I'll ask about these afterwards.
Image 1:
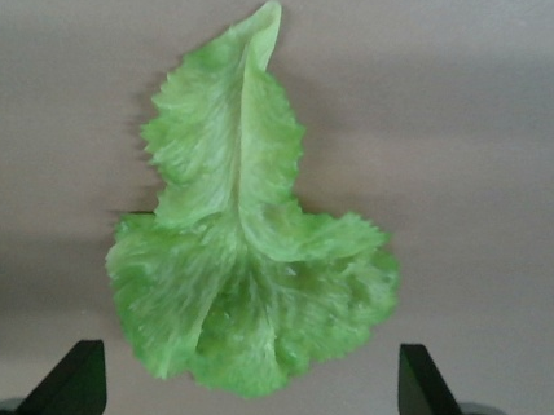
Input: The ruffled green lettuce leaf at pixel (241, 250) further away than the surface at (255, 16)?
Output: Yes.
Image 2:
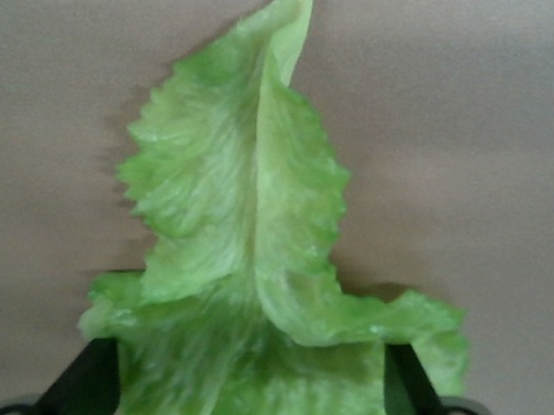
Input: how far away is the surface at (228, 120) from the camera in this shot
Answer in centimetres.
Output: 12.8
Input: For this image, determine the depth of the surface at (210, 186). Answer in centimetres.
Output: 13.4
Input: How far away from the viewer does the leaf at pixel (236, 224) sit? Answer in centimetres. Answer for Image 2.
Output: 13.9
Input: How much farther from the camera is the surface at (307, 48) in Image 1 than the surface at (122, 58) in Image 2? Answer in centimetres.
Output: 5.7
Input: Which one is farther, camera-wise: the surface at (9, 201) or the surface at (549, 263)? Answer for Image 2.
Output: surface at (549, 263)
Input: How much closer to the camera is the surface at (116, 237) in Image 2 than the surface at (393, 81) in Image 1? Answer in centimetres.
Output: 4.3
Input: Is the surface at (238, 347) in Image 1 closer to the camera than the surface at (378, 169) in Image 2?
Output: No.
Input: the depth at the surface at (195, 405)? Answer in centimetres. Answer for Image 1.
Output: 25.5
